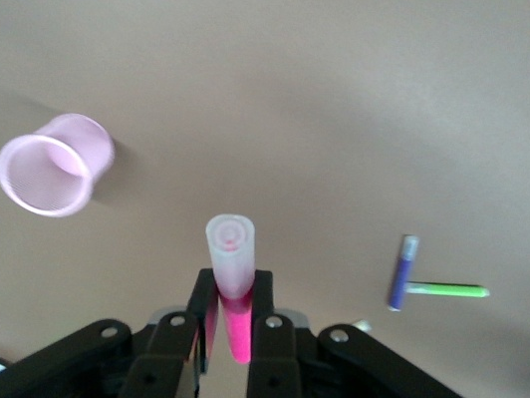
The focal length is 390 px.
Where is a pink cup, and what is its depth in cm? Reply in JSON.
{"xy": [51, 168], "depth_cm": 47.1}
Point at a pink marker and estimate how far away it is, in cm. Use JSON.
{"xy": [230, 232], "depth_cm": 12.1}
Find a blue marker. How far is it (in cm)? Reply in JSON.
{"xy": [409, 242], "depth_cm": 56.1}
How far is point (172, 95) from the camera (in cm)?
46.8
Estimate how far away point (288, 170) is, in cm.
51.4
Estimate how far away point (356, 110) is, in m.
0.49
